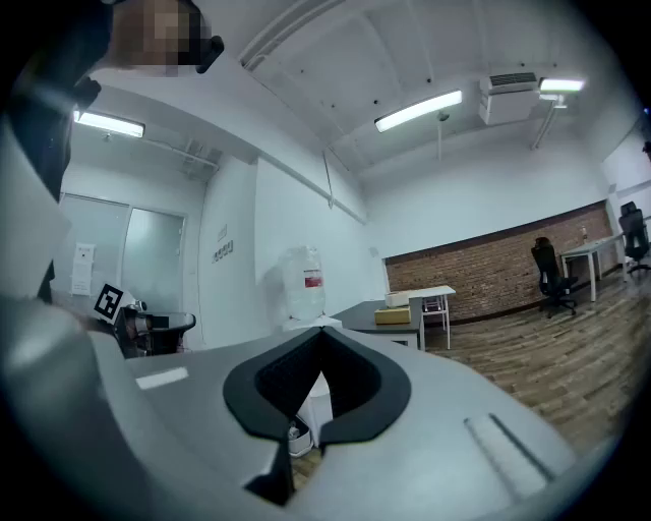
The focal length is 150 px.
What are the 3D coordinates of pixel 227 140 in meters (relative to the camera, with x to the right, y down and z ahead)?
(-0.737, -0.890, 0.891)

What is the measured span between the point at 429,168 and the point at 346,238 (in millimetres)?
2272

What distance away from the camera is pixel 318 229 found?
1.593 metres

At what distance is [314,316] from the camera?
2.841 ft

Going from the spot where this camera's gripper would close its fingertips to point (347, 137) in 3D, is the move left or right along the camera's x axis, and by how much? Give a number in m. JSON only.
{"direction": "right", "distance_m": 0.367}

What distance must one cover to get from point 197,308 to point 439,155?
482.3cm

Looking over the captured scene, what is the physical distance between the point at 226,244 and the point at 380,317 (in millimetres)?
1404

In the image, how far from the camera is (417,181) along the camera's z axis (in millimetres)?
2515

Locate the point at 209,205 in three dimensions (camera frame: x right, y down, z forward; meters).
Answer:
(-1.719, -0.785, 1.923)

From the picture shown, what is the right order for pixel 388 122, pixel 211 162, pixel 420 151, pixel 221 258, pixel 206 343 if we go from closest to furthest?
1. pixel 221 258
2. pixel 388 122
3. pixel 206 343
4. pixel 211 162
5. pixel 420 151

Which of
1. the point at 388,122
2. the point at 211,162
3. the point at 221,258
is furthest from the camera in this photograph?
the point at 211,162

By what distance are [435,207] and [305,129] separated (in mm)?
2485

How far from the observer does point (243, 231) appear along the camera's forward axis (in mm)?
1059

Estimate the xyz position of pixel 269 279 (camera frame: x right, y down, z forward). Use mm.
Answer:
(-360, 144, 971)

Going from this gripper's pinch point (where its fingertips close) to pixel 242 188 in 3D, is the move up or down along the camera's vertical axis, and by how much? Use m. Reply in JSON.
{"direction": "up", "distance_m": 0.650}

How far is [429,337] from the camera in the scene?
1953 millimetres

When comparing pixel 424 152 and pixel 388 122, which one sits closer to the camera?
pixel 388 122

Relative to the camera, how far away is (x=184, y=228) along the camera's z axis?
1991 millimetres

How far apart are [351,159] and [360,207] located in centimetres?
92.5

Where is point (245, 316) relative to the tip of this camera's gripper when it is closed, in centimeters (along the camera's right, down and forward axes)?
(-53.2, 35.9, 84.8)

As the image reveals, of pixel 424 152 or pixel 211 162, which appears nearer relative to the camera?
pixel 211 162

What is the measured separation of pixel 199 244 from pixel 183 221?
1.831ft

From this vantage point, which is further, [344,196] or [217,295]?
[344,196]

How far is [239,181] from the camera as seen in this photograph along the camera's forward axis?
125.6 centimetres

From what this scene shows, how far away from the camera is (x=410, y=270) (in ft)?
8.661

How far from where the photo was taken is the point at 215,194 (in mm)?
1784

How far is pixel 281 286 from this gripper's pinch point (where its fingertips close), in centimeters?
98.2
